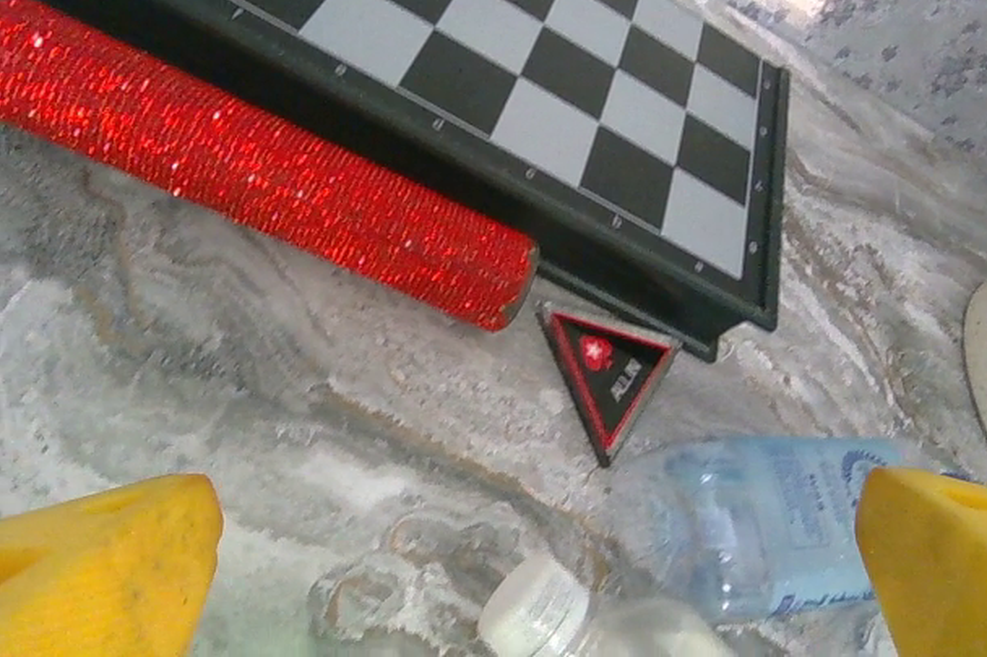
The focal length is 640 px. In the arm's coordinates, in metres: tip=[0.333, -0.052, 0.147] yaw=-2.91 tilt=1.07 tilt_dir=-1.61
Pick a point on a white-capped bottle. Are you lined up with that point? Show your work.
White-capped bottle: pixel (541, 615)
Spot straight below the gripper: (350, 586)
Gap right in the image ≈ 0.043 m
Gap up in the image ≈ -0.008 m
Image right, in the arm's axes = (cos(yaw), sin(yaw)) = (cos(-2.91), sin(-2.91)) = (-0.973, -0.230)
Image up, in the arm's axes = (-sin(yaw), cos(yaw)) = (0.230, -0.973)
Move = gap right · image right + gap up · image up = 0.043 · (-0.973, -0.230) + (-0.008) · (0.230, -0.973) = (-0.044, -0.002) m
New position = tip + move = (0.333, -0.052) + (-0.044, -0.002) = (0.289, -0.054) m
Length of the move = √((-0.044)² + (-0.002)²) = 0.044 m
Lined up (within 0.02 m)? 0.044 ≥ 0.02, so no
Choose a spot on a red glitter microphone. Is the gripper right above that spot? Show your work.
Red glitter microphone: pixel (75, 88)
Spot straight below the gripper: (350, 586)
Gap right in the image ≈ -0.109 m
Gap up in the image ≈ 0.125 m
Image right, in the arm's axes = (cos(yaw), sin(yaw)) = (cos(-2.91), sin(-2.91)) = (-0.973, -0.230)
Image up, in the arm's axes = (-sin(yaw), cos(yaw)) = (0.230, -0.973)
Move = gap right · image right + gap up · image up = -0.109 · (-0.973, -0.230) + 0.125 · (0.230, -0.973) = (0.135, -0.097) m
New position = tip + move = (0.333, -0.052) + (0.135, -0.097) = (0.468, -0.149) m
Length of the move = √(0.135² + (-0.097)²) = 0.166 m
Lined up (within 0.02 m)? 0.166 ≥ 0.02, so no
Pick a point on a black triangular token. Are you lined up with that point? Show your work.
Black triangular token: pixel (612, 364)
Spot straight below the gripper: (350, 586)
Gap right in the image ≈ 0.092 m
Gap up in the image ≈ 0.086 m
Image right, in the arm's axes = (cos(yaw), sin(yaw)) = (cos(-2.91), sin(-2.91)) = (-0.973, -0.230)
Image up, in the arm's axes = (-sin(yaw), cos(yaw)) = (0.230, -0.973)
Move = gap right · image right + gap up · image up = 0.092 · (-0.973, -0.230) + 0.086 · (0.230, -0.973) = (-0.070, -0.105) m
New position = tip + move = (0.333, -0.052) + (-0.070, -0.105) = (0.263, -0.157) m
Length of the move = √((-0.070)² + (-0.105)²) = 0.126 m
Lined up (within 0.02 m)? 0.126 ≥ 0.02, so no
